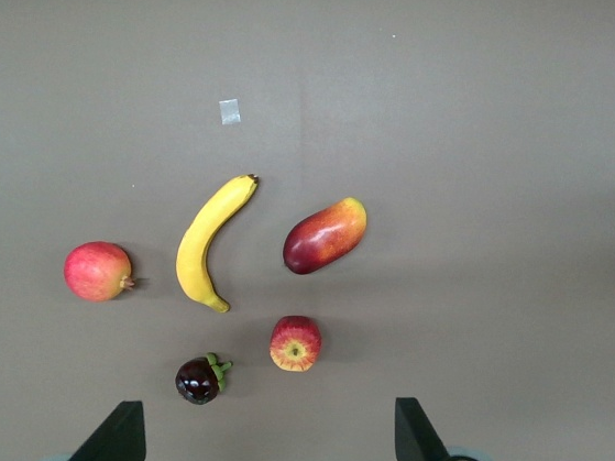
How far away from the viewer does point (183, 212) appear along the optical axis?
1.878 feet

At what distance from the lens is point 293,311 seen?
0.588 metres

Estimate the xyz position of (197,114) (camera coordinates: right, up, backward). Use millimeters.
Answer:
(-143, 150, -558)

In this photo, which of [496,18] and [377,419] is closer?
[496,18]

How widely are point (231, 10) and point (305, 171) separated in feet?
0.724

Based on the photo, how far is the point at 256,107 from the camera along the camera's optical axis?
557mm

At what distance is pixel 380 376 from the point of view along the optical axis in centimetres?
59.8

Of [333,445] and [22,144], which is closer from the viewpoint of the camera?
[22,144]

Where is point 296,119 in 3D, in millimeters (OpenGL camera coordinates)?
(-15, 144, -559)

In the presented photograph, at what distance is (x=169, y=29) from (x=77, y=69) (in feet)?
0.433

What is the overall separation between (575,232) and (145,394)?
0.640m

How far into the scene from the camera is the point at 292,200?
571 millimetres

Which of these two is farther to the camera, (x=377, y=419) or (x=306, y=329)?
(x=377, y=419)

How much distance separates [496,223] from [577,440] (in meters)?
0.344

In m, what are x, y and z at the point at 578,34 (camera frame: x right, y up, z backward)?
(0.338, 0.245, -0.546)

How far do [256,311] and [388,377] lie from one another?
8.24 inches

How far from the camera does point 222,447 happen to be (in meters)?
0.612

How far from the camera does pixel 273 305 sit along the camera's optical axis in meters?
0.587

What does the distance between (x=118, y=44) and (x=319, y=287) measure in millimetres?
411

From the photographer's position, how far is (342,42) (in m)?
0.548

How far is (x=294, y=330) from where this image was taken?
0.532 m
